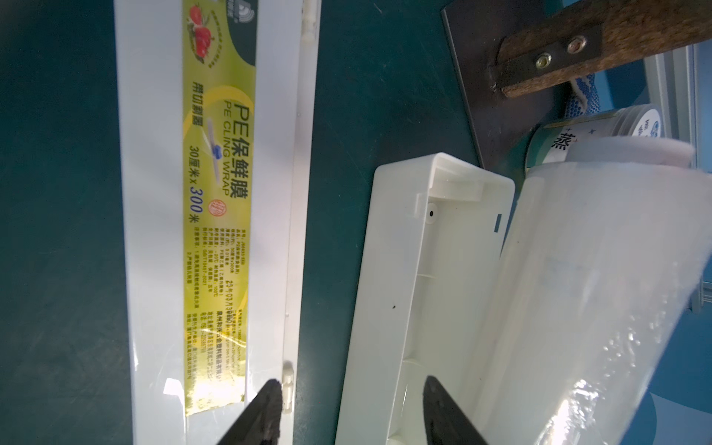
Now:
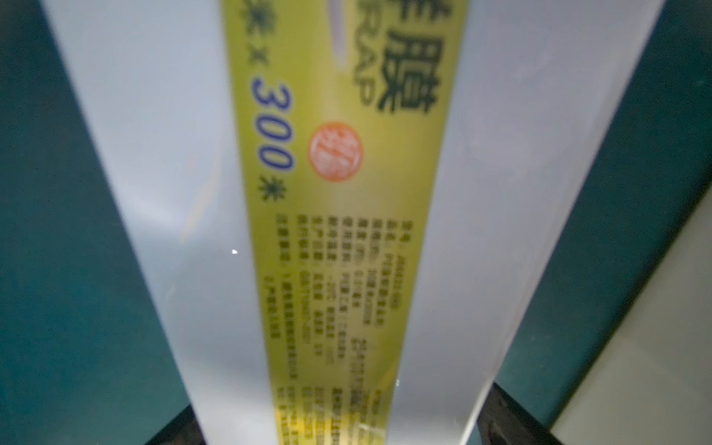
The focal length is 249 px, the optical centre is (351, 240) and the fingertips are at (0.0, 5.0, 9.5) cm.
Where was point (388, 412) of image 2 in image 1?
[246, 323]
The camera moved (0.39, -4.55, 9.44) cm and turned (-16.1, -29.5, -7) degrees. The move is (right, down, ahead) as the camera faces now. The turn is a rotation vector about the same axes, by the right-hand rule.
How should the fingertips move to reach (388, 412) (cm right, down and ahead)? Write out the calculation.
In image 1: (246, 323)
Lens distortion: small
Without the rotation = (246, 323) rotated by (16.1, 29.5, 7) degrees = (378, 241)
Disparity in y = 241 − 412 = -171 px
Pixels from centre = 241 − 240 = 1 px
Depth = (focal length × move down − pixels from centre × move ahead) ÷ disparity = (249 × (-4.55) − 1 × 9.44) ÷ (-171) = (-1132.95 − 9.44) ÷ (-171) = -1142.39 ÷ (-171) = 6.7 cm
Right of the camera ≈ 1.0 cm
Down from the camera ≈ 4.3 cm
Offset = (right, down, depth) − fingertips = (1.0, 4.3, 6.7) − (0.0, 5.0, 9.5) = (1.0, -0.7, -2.8) cm
Between the fingers? no
